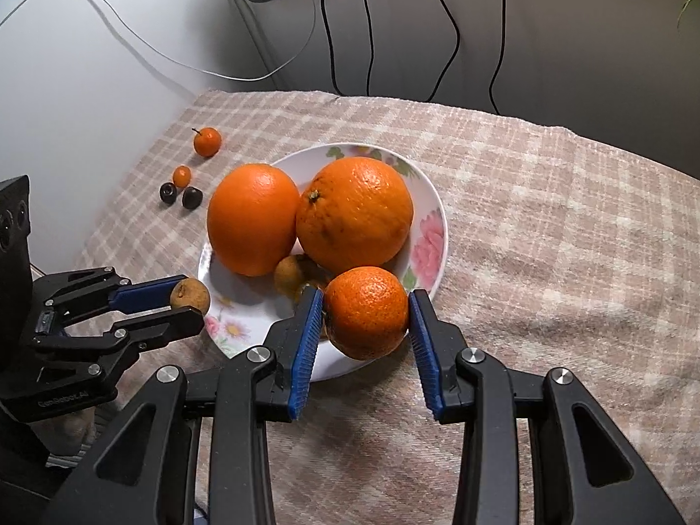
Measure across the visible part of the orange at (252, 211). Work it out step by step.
Real size ≈ 7.2 cm
Opposite edges: (246, 275), (257, 163)
Size in the image = √((257 - 246)² + (275 - 163)²) = 113 px
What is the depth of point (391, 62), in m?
0.426
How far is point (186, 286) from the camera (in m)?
0.151
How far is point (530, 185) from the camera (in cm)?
20.9
